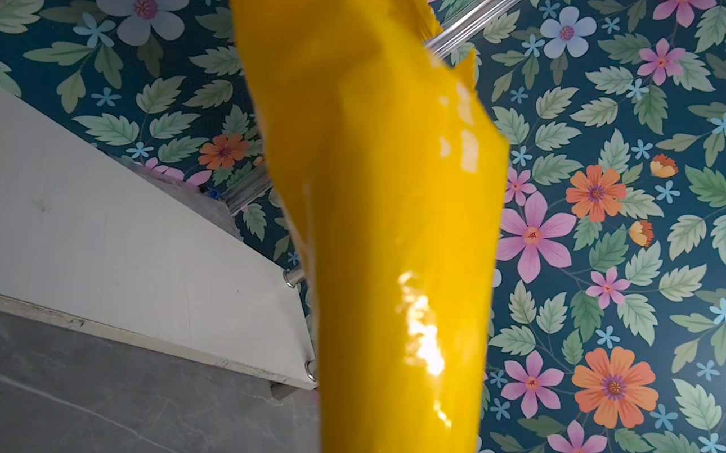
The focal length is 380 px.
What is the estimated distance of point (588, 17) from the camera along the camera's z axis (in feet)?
2.135

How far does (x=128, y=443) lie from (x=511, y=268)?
1.849 feet

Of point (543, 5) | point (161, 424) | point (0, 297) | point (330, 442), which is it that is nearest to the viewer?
point (330, 442)

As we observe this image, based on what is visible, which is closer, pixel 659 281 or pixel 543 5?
pixel 659 281

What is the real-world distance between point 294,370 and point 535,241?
0.436 meters

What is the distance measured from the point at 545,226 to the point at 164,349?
57.2 cm

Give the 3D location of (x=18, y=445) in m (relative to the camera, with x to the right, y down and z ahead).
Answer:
(-0.248, 0.150, 0.278)

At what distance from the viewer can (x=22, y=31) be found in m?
0.411

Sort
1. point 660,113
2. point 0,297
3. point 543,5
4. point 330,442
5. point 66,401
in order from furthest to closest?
point 543,5, point 660,113, point 66,401, point 0,297, point 330,442

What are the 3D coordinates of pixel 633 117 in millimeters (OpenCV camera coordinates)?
(444, -165, 602)

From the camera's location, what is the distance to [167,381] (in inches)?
16.32

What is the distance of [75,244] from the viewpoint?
1.104 ft

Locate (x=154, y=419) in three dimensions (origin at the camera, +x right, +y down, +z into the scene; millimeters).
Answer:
(-206, 181, 375)

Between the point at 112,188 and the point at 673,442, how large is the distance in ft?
2.663

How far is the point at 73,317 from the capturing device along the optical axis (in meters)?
0.299

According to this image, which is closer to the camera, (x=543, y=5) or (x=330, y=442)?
(x=330, y=442)

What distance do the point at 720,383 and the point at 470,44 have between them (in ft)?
2.159

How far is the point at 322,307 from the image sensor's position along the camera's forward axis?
0.167 feet

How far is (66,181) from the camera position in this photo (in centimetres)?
36.7

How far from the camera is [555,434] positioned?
569 millimetres

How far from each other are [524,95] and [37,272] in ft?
2.256

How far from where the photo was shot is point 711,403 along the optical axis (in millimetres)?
505

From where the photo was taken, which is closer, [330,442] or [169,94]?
[330,442]
